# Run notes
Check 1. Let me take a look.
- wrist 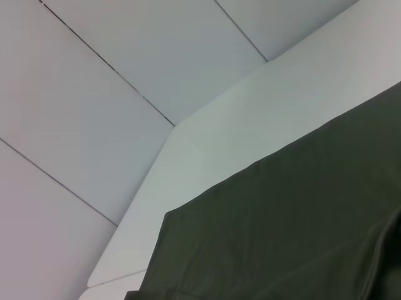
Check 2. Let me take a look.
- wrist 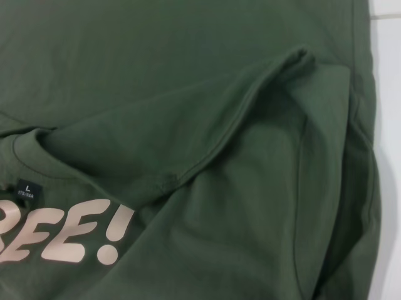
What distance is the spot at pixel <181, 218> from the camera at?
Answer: 253 mm
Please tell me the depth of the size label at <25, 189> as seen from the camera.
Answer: 311 mm
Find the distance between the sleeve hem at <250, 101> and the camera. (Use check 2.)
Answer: 280 mm
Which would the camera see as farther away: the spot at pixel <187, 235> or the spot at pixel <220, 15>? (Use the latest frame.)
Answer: the spot at pixel <220, 15>
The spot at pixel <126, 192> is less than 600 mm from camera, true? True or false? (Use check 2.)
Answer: true
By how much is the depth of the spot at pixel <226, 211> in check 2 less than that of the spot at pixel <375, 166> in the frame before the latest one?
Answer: 179 mm
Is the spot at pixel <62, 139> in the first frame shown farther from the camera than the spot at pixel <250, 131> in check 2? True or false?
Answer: true
